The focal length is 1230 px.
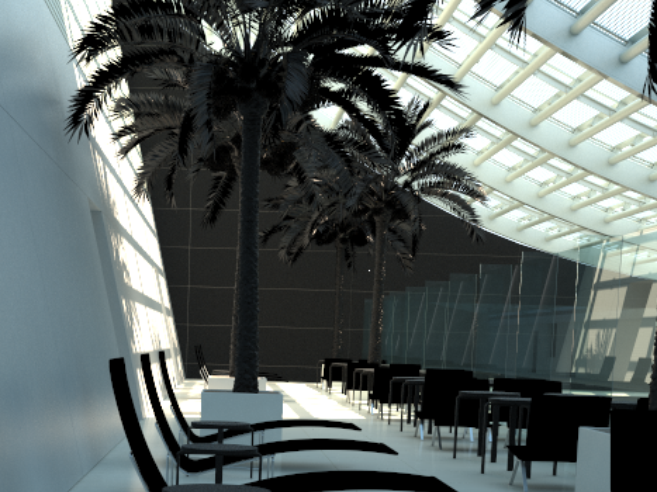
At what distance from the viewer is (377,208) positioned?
93.7ft

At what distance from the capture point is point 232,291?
40011mm

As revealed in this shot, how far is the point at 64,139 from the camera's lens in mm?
15617

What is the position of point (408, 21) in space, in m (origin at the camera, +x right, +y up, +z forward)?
(0.65, 1.83, 11.00)

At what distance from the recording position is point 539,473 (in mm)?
12805

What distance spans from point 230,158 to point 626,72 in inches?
268

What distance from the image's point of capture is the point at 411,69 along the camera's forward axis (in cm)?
1564

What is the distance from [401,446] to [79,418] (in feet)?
17.8

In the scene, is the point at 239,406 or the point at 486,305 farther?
the point at 486,305

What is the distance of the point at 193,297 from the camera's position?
3989 centimetres

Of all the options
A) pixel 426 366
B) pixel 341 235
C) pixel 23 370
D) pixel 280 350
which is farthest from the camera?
pixel 280 350

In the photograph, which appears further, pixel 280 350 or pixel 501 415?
pixel 280 350

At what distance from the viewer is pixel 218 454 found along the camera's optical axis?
8.45m

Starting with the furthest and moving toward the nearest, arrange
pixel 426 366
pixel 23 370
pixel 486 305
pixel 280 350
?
pixel 280 350
pixel 426 366
pixel 486 305
pixel 23 370

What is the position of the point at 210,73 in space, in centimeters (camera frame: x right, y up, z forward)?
(-136, 191, 1450)

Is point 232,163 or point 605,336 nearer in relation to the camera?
point 605,336

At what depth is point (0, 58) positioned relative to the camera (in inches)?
446

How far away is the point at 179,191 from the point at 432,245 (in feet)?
27.2

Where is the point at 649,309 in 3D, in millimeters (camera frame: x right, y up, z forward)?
(3536, -739, 14100)

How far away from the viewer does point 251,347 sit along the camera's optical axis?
50.4 ft

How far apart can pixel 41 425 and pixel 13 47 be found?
4742 millimetres

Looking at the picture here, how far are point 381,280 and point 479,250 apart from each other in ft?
40.7

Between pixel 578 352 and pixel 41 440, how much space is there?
8.02 meters
